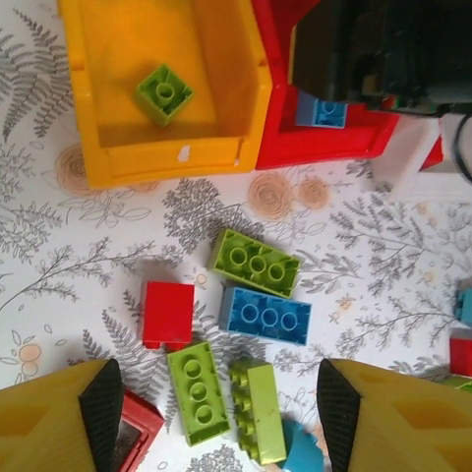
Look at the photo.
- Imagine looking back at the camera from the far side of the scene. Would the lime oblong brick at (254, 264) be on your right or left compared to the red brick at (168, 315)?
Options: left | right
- left
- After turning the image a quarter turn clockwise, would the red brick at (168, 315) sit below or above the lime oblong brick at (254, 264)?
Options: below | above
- above
